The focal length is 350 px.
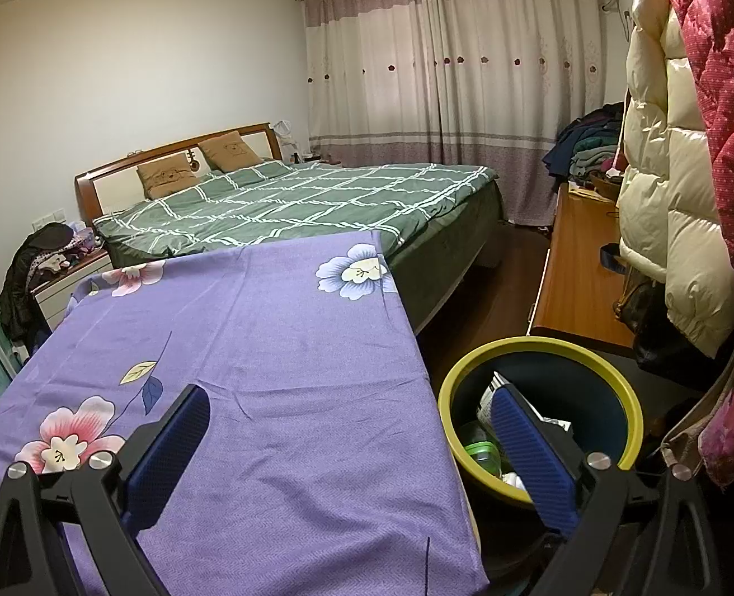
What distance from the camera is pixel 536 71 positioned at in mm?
2070

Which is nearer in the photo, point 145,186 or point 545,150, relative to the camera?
point 145,186

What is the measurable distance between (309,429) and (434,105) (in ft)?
10.18

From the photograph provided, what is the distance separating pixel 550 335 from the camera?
24.30 inches

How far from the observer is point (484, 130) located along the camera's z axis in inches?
100.81

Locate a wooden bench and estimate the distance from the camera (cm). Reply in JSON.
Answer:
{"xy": [577, 285], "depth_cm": 73.8}

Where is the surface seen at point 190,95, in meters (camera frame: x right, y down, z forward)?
(-1.448, -1.692, 2.218)

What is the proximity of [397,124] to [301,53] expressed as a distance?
1414 mm

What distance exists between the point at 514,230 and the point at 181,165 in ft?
9.01

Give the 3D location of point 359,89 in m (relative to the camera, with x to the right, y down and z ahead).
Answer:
(-0.051, -2.057, 2.945)

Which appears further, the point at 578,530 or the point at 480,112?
the point at 480,112

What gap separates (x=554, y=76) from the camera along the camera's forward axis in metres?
2.01

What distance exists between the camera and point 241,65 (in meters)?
2.50

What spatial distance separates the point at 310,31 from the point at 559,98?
2.60 m

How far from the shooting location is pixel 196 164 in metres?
2.36

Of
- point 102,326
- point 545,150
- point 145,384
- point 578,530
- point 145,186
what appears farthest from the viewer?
point 545,150

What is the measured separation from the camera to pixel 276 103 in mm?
2958

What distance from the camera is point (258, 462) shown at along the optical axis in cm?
23.0
